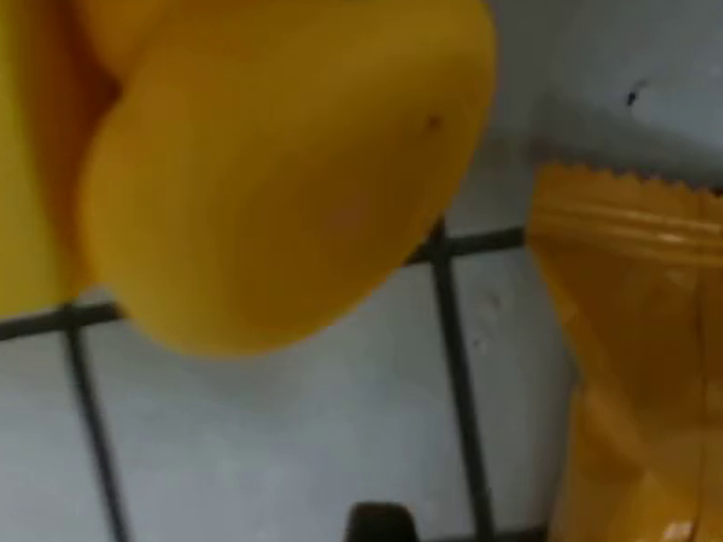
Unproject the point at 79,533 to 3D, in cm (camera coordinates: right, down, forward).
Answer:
(-3.9, 3.7, 15.2)

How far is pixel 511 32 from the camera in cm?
14.1

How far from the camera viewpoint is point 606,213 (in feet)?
0.464

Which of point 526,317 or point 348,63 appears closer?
point 348,63

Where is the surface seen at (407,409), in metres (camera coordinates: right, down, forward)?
(0.006, 0.019, 0.148)

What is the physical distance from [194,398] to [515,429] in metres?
0.043

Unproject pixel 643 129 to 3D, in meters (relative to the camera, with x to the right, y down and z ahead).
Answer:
(0.035, -0.018, 0.142)

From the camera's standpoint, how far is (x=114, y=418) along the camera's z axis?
0.488ft

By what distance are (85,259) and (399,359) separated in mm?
50

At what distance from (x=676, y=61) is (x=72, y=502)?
0.099 metres

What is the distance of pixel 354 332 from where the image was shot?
0.481ft

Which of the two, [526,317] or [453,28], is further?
[526,317]

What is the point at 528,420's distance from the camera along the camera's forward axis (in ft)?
0.487

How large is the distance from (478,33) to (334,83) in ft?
0.055

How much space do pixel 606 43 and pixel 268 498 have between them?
0.244 feet

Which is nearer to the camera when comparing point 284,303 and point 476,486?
point 284,303

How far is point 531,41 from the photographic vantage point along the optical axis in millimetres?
141

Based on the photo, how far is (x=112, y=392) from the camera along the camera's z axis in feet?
0.486

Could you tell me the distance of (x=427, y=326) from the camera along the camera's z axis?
0.480ft

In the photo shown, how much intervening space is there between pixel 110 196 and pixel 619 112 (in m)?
0.068

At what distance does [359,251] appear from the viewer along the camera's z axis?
0.392 ft
